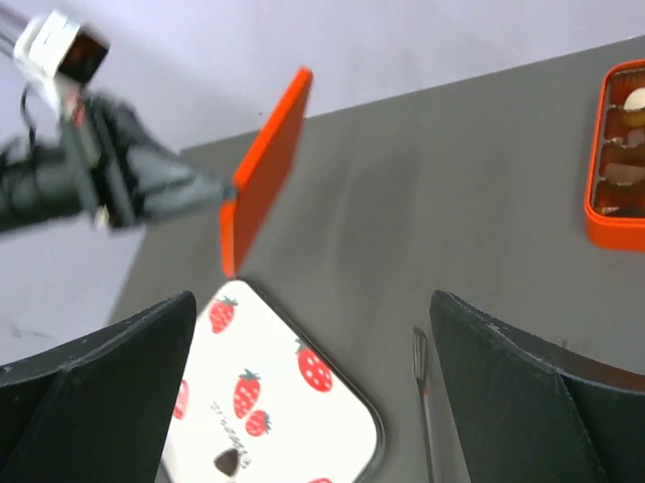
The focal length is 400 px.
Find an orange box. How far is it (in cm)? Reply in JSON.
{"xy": [612, 205], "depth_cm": 37.9}
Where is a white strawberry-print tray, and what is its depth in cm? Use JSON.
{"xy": [260, 399], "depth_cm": 51.5}
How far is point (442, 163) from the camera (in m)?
0.53
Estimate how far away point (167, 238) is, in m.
0.80
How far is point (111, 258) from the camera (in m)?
0.86
